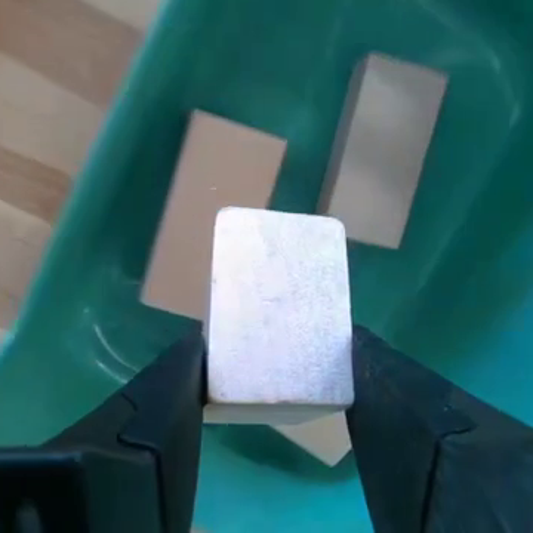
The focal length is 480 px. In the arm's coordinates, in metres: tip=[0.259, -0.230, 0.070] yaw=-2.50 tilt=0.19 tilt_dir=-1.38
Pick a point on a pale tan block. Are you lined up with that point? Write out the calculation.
Pale tan block: pixel (279, 304)
Where the gripper would land: (270, 349)
Error right in the picture: about 0.001 m
Error up in the picture: about 0.013 m
Picture right, in the arm's axes = (cos(yaw), sin(yaw)) = (cos(-2.50), sin(-2.50)) = (-0.801, -0.598)
Picture up, in the arm's axes = (-sin(yaw), cos(yaw)) = (0.598, -0.801)
Move = error right * picture right + error up * picture up = 0.001 * (-0.801, -0.598) + 0.013 * (0.598, -0.801) = (0.007, -0.011) m
Target = tip + move = (0.259, -0.230) + (0.007, -0.011) = (0.266, -0.241) m
Distance to move = sqrt(0.007^2 + (-0.011)^2) = 0.013 m
Lined up (within 0.02 m)? 0.013 < 0.02, so yes
